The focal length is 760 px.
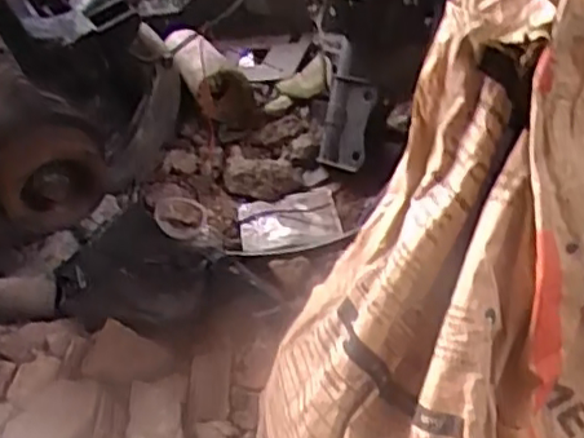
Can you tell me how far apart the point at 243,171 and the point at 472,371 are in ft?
2.17

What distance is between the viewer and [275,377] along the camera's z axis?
57.0cm

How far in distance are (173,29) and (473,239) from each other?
76.7cm

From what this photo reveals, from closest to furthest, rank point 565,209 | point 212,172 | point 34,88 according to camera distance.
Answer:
1. point 565,209
2. point 34,88
3. point 212,172

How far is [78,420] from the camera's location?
849 mm

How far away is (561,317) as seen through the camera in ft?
1.52

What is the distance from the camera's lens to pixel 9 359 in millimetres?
909

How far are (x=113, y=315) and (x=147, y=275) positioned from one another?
0.212ft

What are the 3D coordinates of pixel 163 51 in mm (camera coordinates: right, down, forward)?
(-185, -241, 1089)

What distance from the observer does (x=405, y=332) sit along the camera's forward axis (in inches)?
19.90

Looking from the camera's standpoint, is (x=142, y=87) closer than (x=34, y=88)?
No

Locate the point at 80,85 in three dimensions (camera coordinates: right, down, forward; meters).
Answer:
(-0.253, -0.159, 0.909)

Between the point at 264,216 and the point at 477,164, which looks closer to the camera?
the point at 477,164

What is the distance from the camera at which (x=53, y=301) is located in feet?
3.12

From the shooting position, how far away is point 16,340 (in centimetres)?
92.5

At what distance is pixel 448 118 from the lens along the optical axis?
494 mm

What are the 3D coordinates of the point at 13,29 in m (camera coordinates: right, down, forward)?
(-0.318, -0.217, 0.869)

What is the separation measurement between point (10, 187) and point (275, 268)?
331 mm

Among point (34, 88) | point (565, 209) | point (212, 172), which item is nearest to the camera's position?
point (565, 209)

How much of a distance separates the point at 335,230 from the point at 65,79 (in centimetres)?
38.6

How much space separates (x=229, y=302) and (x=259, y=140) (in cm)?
30.8

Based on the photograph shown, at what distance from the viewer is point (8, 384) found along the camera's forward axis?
2.915 ft
